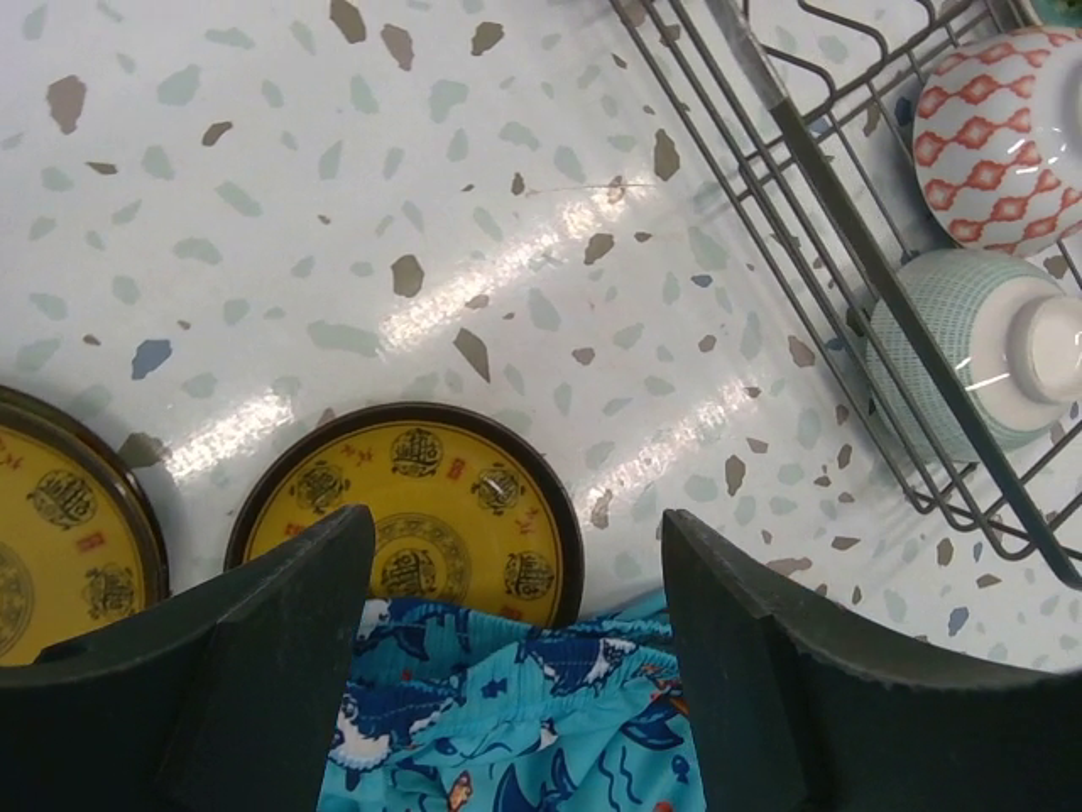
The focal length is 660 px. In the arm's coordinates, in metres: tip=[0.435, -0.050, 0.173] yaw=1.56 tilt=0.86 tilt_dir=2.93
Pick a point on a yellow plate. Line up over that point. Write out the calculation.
Yellow plate: pixel (470, 511)
Going straight down, the gripper lands at: (451, 465)
Error right in the picture ≈ 0.009 m
Error up in the picture ≈ -0.022 m
Picture right, in the arm's axes = (cos(yaw), sin(yaw)) = (cos(1.56), sin(1.56)) = (0.011, 1.000)
Picture up, in the arm's axes = (-sin(yaw), cos(yaw)) = (-1.000, 0.011)
Move = error right · picture right + error up · picture up = 0.009 · (0.011, 1.000) + (-0.022) · (-1.000, 0.011) = (0.022, 0.009) m
Goal = tip + move = (0.435, -0.050) + (0.022, 0.009) = (0.457, -0.041) m
Distance to move = √(0.022² + 0.009²) = 0.024 m
Lined up before the move (within 0.02 m)? 0.024 ≥ 0.02, so no
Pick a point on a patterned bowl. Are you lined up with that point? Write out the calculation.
Patterned bowl: pixel (998, 127)
Going straight down, the gripper lands at: (451, 465)
Error right in the picture ≈ 0.248 m
Error up in the picture ≈ 0.157 m
Picture right, in the arm's axes = (cos(yaw), sin(yaw)) = (cos(1.56), sin(1.56)) = (0.011, 1.000)
Picture up, in the arm's axes = (-sin(yaw), cos(yaw)) = (-1.000, 0.011)
Move = error right · picture right + error up · picture up = 0.248 · (0.011, 1.000) + 0.157 · (-1.000, 0.011) = (-0.154, 0.250) m
Goal = tip + move = (0.435, -0.050) + (-0.154, 0.250) = (0.281, 0.200) m
Distance to move = √((-0.154)² + 0.250²) = 0.294 m
Lined up (within 0.02 m)? 0.294 ≥ 0.02, so no
